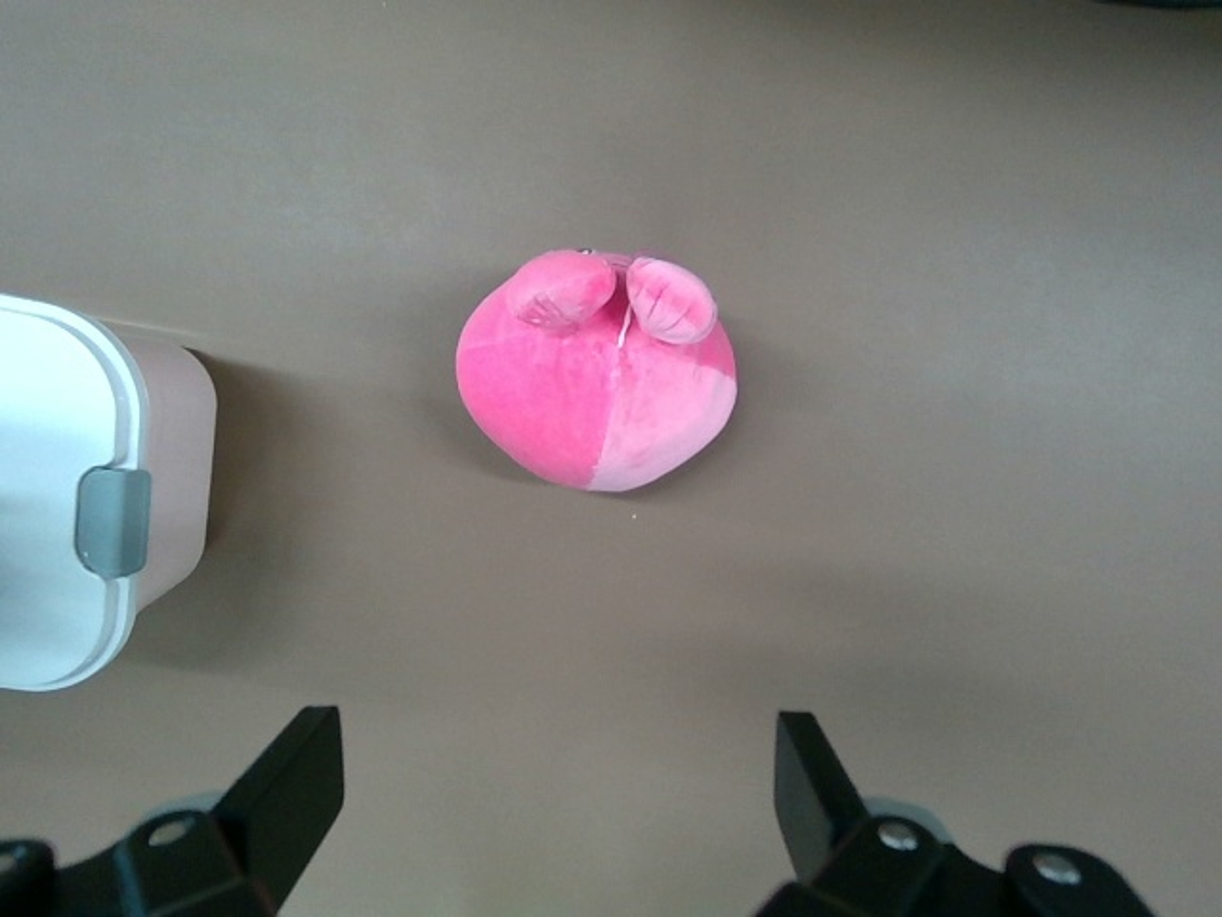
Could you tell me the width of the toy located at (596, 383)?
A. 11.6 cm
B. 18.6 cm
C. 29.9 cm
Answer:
B
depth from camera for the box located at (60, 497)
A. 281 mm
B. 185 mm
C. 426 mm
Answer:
C
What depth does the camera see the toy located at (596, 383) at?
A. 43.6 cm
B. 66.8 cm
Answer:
A
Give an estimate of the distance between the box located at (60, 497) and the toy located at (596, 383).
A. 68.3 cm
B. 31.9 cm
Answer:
B
